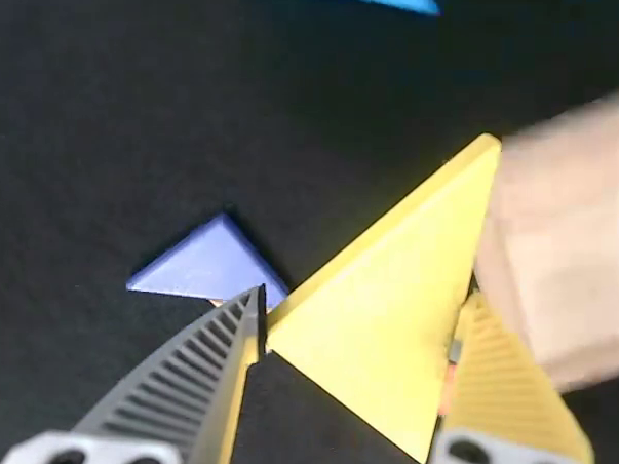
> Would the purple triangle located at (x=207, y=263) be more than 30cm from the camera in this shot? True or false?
false
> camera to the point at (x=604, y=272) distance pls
18.8cm
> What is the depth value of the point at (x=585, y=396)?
22.5cm
